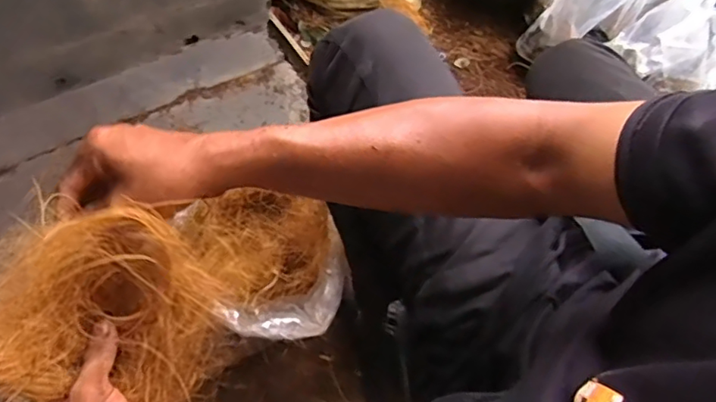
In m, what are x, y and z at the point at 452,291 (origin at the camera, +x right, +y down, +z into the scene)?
(0.082, 0.078, 0.496)

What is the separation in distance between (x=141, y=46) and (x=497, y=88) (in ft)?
2.057

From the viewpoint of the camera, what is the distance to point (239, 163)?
35.9 centimetres

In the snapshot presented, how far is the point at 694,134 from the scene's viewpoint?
0.875ft

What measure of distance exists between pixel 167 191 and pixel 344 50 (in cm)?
24.3

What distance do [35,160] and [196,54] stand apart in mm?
295

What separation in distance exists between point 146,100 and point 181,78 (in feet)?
0.216

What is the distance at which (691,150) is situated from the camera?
266 mm

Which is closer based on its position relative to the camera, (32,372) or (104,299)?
(32,372)

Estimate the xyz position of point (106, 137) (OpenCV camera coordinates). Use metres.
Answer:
(-0.172, -0.044, 0.362)

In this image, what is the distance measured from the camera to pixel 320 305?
63.3 cm

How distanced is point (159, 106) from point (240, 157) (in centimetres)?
56.4

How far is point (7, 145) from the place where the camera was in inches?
30.95

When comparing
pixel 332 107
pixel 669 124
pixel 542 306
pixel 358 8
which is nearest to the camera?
pixel 669 124

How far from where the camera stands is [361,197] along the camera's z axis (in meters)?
0.380

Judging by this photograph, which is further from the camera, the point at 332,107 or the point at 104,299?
the point at 332,107

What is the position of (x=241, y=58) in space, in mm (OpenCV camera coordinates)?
(-198, -241, 897)

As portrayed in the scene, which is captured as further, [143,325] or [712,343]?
[143,325]

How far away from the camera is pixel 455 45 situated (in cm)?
105.2

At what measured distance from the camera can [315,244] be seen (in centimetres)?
64.8

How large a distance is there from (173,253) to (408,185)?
16.1 cm

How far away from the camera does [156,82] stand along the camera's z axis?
84.1cm

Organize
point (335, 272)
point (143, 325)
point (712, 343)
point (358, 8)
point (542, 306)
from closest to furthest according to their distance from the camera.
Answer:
point (712, 343)
point (143, 325)
point (542, 306)
point (335, 272)
point (358, 8)
